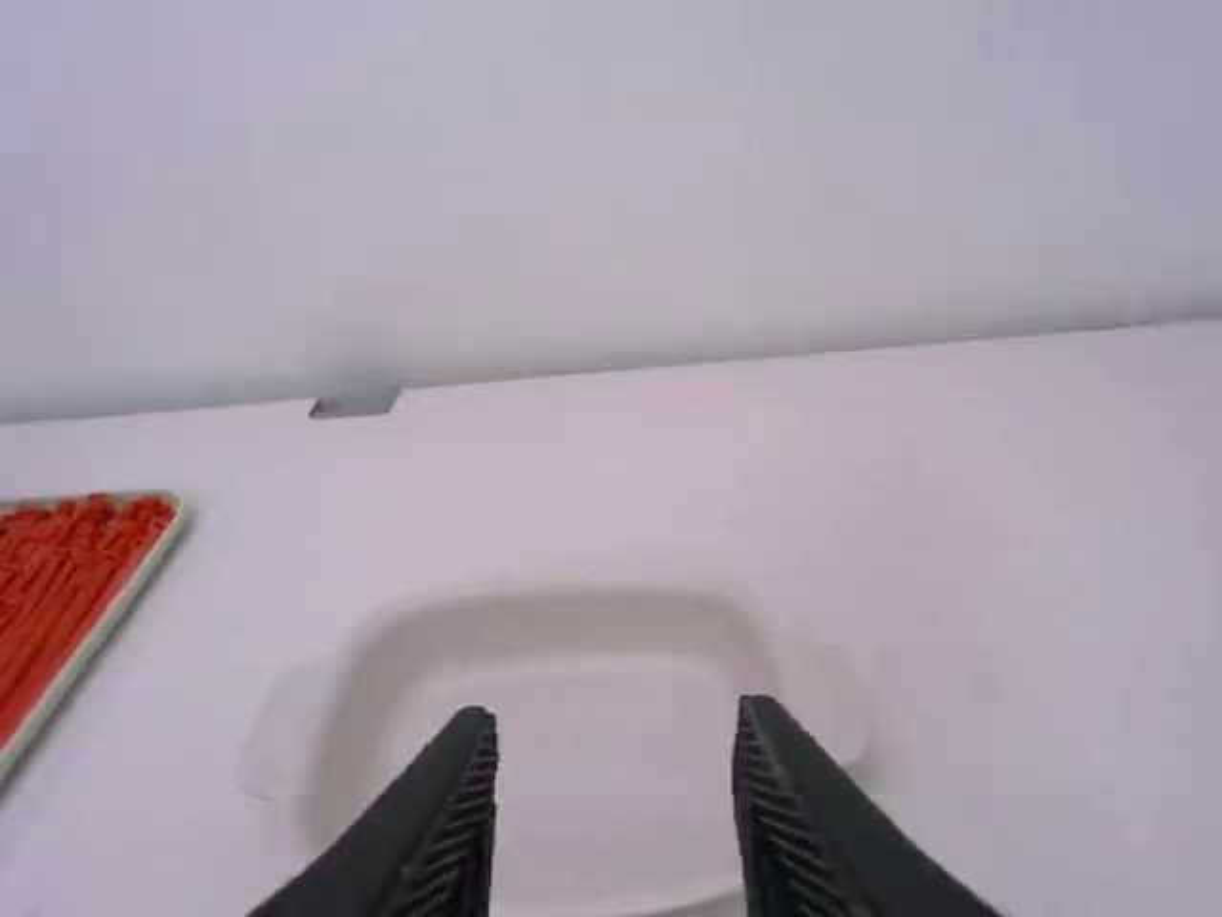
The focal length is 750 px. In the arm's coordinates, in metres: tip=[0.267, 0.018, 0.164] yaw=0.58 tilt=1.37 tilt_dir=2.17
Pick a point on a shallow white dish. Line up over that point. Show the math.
Shallow white dish: pixel (556, 660)
Spot straight below the gripper: below the image
Offset right in the image: about -0.051 m
Offset up in the image: about 0.174 m
Image right, in the arm's axes = (cos(yaw), sin(yaw)) = (cos(0.58), sin(0.58)) = (0.836, 0.548)
Image up, in the arm's axes = (-sin(yaw), cos(yaw)) = (-0.548, 0.836)
Move = offset right * image right + offset up * image up = -0.051 * (0.836, 0.548) + 0.174 * (-0.548, 0.836) = (-0.138, 0.118) m
Goal = tip + move = (0.267, 0.018) + (-0.138, 0.118) = (0.129, 0.136) m
Length of the move = sqrt((-0.138)^2 + 0.118^2) = 0.182 m
Lined up before moving (within 0.02 m)? 0.182 >= 0.02, so no
